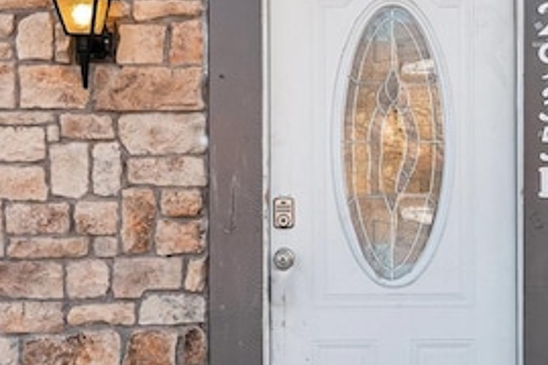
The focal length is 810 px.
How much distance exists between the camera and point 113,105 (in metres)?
2.98

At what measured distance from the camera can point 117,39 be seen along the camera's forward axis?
298cm

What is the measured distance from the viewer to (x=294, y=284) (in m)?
2.99

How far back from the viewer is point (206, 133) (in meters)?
2.94

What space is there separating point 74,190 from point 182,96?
1.66 feet

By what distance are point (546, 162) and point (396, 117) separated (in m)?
0.57

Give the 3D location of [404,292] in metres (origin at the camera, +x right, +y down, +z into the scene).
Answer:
(0.48, 0.40, 2.96)

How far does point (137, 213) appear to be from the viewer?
2971 mm

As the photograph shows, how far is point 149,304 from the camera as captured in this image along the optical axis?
298cm

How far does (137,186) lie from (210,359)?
2.18ft

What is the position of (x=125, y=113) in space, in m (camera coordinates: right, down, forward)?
(-0.52, -0.25, 2.98)

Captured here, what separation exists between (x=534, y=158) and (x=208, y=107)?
1172mm

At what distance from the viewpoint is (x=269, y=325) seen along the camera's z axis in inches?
118

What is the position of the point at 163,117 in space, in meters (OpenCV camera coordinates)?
(-0.38, -0.23, 2.97)

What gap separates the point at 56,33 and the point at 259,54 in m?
0.73

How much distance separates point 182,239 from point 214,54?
668 mm

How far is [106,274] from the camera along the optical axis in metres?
2.99

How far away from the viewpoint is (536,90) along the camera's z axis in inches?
109
